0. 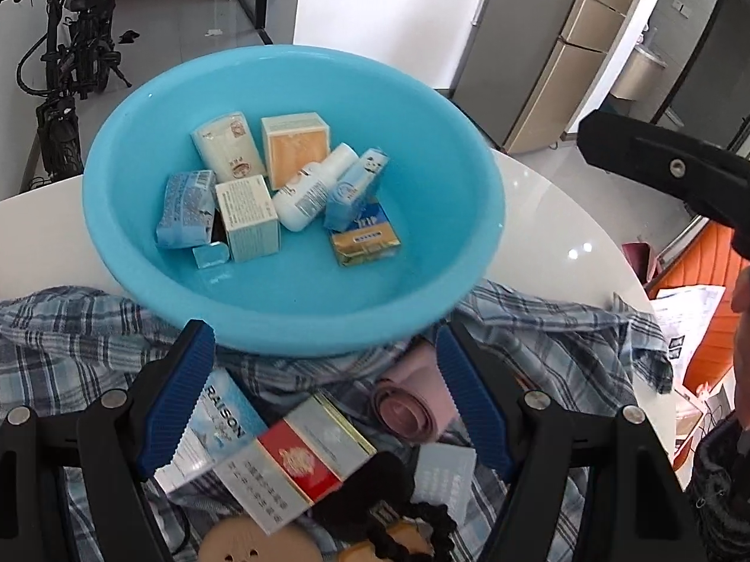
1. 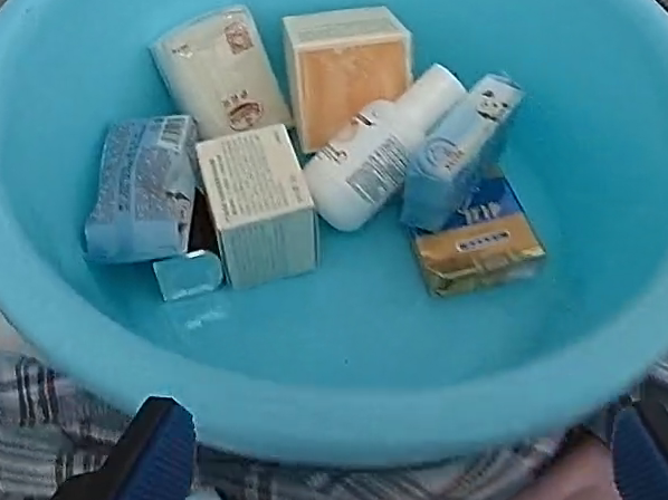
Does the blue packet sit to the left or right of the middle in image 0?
left
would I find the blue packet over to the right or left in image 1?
left
